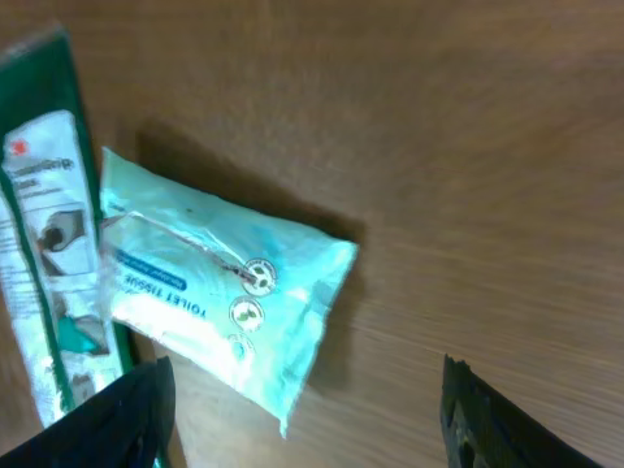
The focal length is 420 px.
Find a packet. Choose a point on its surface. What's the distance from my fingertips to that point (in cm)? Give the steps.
Where the fingertips would meet: pixel (297, 387), depth: about 9.5 cm
Packet: pixel (225, 274), depth: about 16.0 cm
Ahead = object depth - fingertip depth = 16.0 - 9.5 = 6.5 cm
Right of the fingertips: about -2.7 cm
Down from the fingertips: about -1.9 cm
Total distance = sqrt(ahead^2 + right^2 + down^2) = sqrt(6.5^2 + (-2.7)^2 + (-1.9)^2) = 7.3 cm
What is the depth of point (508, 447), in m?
0.065
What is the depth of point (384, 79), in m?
0.138
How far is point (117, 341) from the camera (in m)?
0.232
